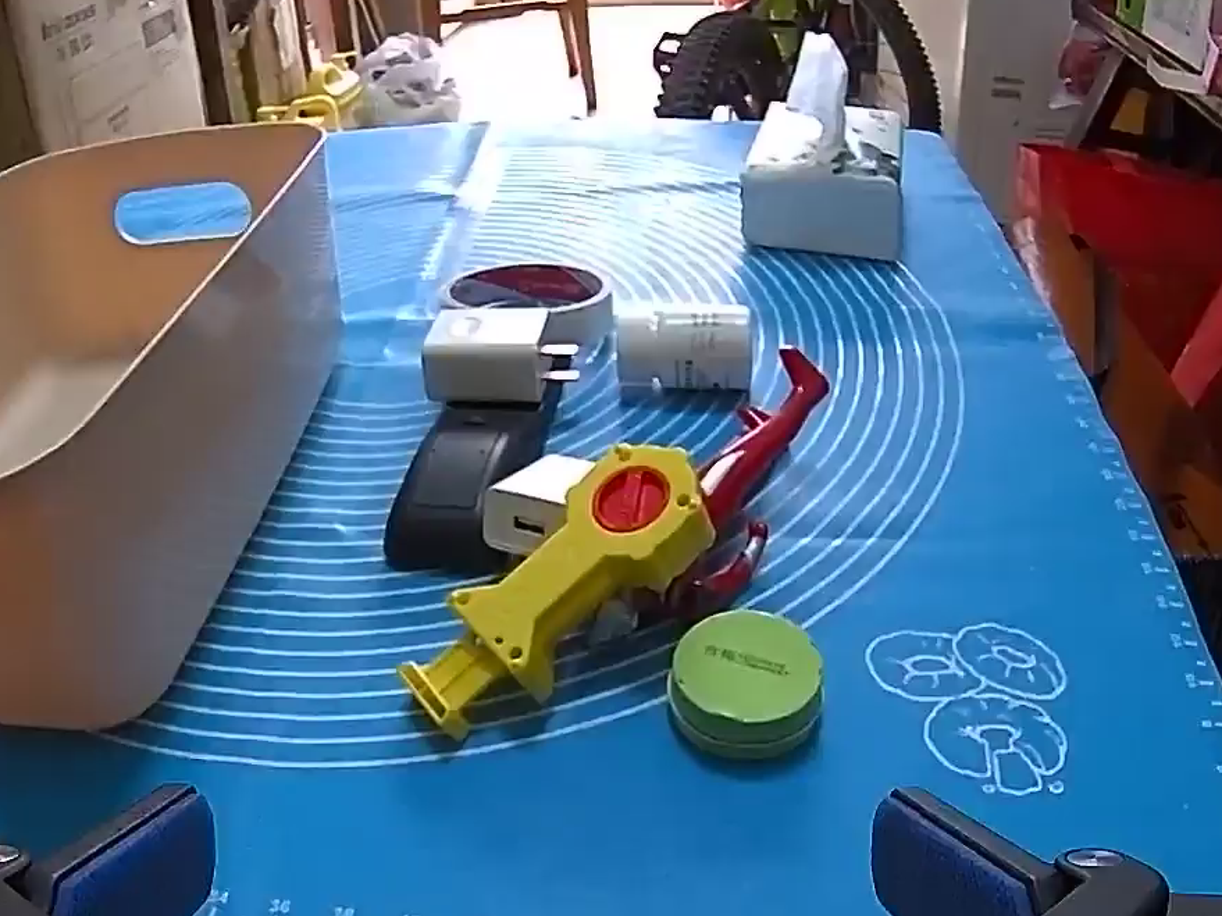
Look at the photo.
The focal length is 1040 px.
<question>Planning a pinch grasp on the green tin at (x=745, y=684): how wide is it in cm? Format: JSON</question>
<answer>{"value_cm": 4.8}</answer>
